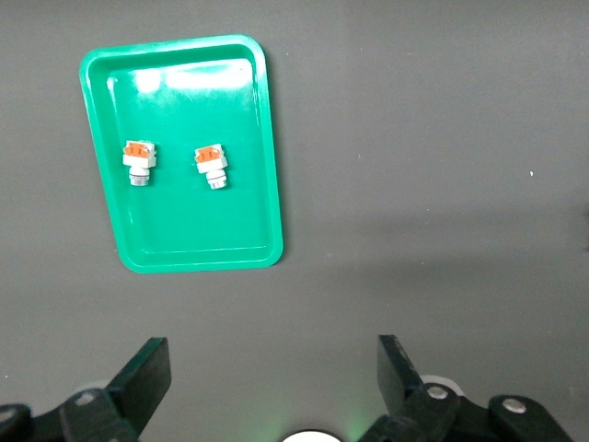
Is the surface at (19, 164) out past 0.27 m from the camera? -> yes
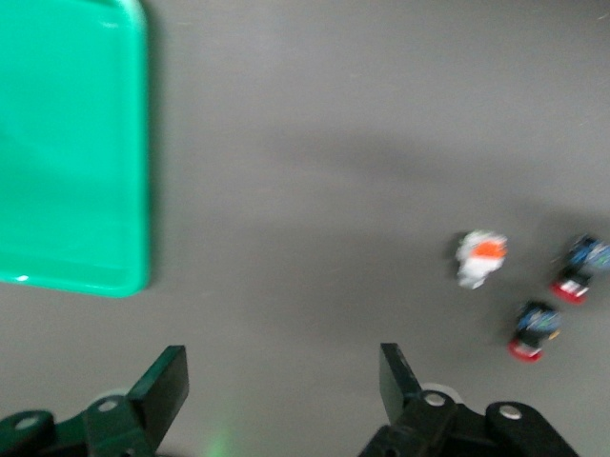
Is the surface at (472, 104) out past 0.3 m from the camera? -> yes
